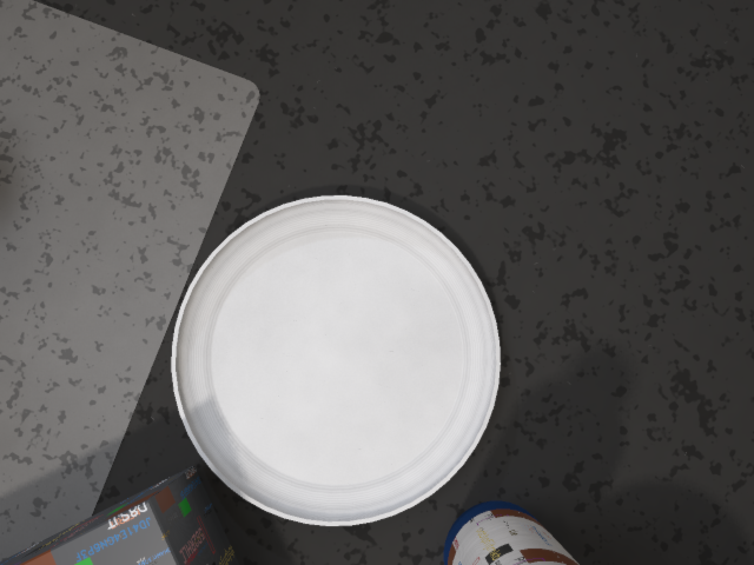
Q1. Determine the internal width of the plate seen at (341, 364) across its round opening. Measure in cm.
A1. roughly 16.5cm

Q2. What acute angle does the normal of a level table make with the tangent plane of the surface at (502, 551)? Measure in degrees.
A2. roughly 0 deg

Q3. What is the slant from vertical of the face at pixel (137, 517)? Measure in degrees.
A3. roughly 90 deg

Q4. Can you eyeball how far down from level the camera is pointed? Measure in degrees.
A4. roughly 85 deg

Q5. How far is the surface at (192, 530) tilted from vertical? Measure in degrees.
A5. roughly 0 deg

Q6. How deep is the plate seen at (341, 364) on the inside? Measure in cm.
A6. roughly 1.0cm

